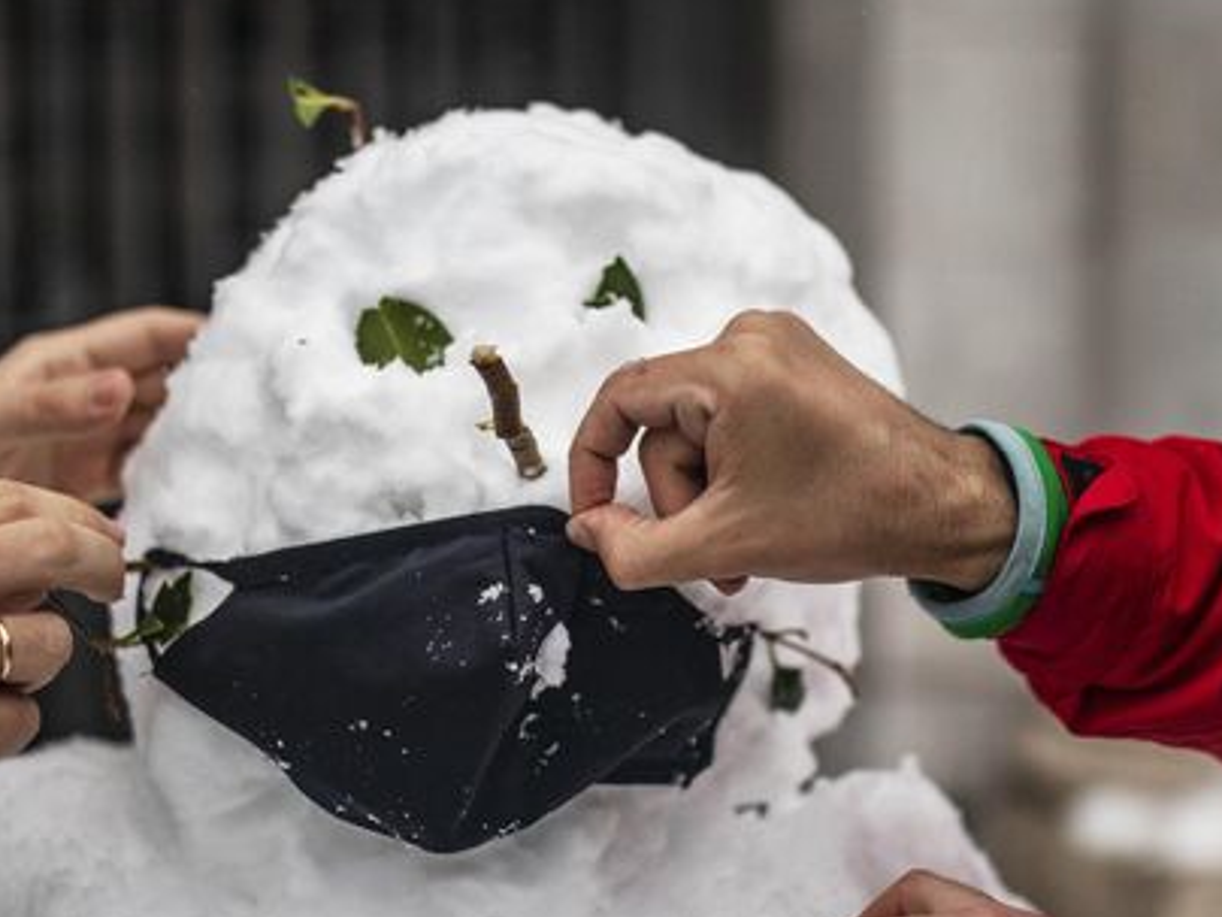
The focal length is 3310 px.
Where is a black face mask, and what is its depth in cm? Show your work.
Location: (452, 676)
Edges: (161, 658), (730, 694)
Size in pixels = √((730 − 161)² + (694 − 658)²) = 570 px
Actual size ≈ 17.8 cm
Depth = focal length × actual size ÷ size in pixels = 3310 × 17.8 ÷ 570 = 103.4 cm
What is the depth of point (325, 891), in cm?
107.5
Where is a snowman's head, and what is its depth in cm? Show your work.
Location: (512, 295)
Edges: (179, 379), (869, 313)
Size in pixels = √((869 − 179)² + (379 − 313)²) = 693 px
Actual size ≈ 22.4 cm
Depth = focal length × actual size ÷ size in pixels = 3310 × 22.4 ÷ 693 = 107.0 cm
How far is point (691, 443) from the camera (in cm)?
99.8
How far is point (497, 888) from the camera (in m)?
1.065
